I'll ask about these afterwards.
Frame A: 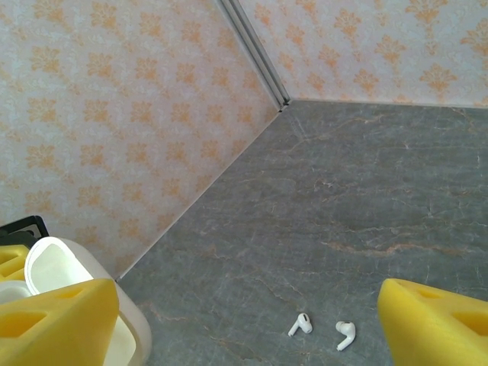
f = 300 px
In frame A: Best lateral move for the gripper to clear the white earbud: left.
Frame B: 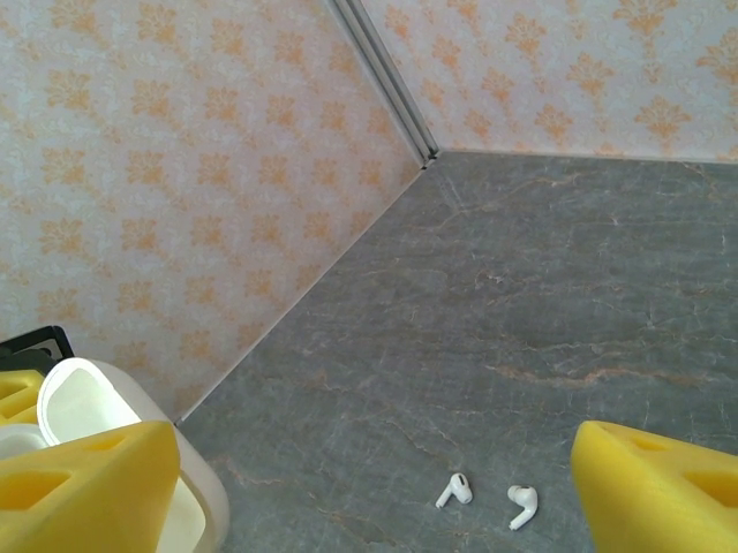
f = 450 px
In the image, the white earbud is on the right.
